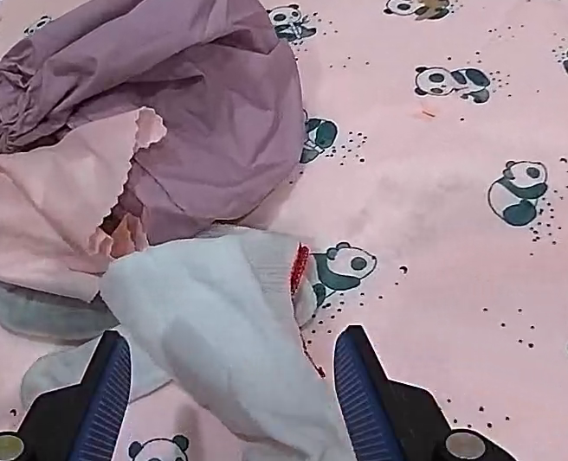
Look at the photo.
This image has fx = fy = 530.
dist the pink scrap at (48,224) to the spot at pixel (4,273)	0.03 metres
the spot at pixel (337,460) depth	0.13 metres
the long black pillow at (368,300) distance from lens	not visible
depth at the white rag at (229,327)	0.14 metres
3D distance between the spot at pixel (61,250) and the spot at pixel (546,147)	0.18 metres
